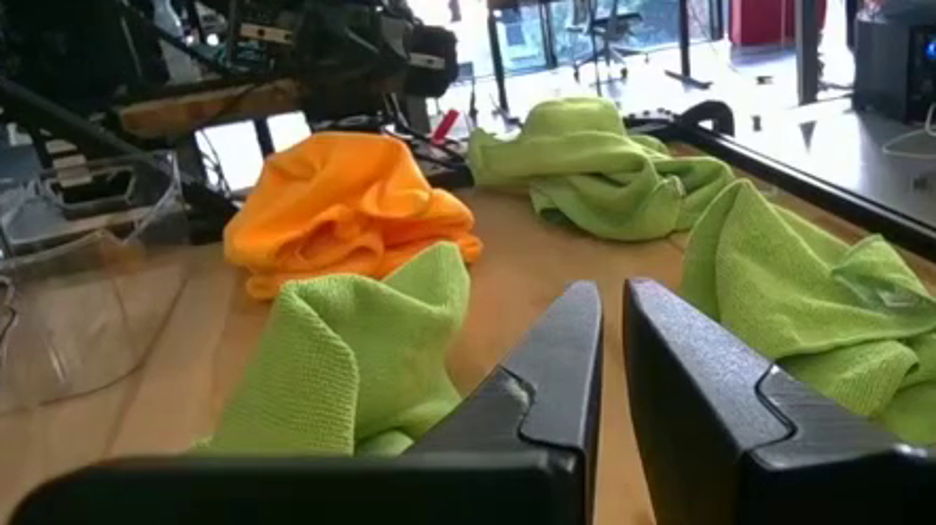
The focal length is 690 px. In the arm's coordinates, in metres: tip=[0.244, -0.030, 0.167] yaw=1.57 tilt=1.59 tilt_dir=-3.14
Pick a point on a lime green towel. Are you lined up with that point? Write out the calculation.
Lime green towel: pixel (344, 392)
Where the gripper would land if it went straight down: below the image
Error right in the image ≈ -0.098 m
Error up in the image ≈ 0.109 m
Image right, in the arm's axes = (cos(yaw), sin(yaw)) = (cos(1.57), sin(1.57)) = (0.001, 1.000)
Image up, in the arm's axes = (-sin(yaw), cos(yaw)) = (-1.000, 0.001)
Move = error right × image right + error up × image up = -0.098 × (0.001, 1.000) + 0.109 × (-1.000, 0.001) = (-0.109, -0.098) m
New position = tip + move = (0.244, -0.030) + (-0.109, -0.098) = (0.135, -0.128) m
Length of the move = √((-0.109)² + (-0.098)²) = 0.147 m
Lined up (within 0.02 m)? 0.147 ≥ 0.02, so no
